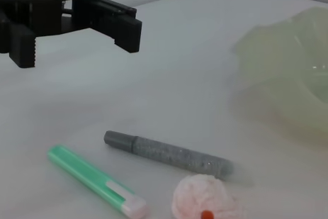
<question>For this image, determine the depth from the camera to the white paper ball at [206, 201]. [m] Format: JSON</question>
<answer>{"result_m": 0.28}</answer>
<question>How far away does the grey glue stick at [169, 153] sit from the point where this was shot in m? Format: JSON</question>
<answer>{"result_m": 0.33}</answer>
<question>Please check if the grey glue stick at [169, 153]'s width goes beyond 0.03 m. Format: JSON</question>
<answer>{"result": false}</answer>
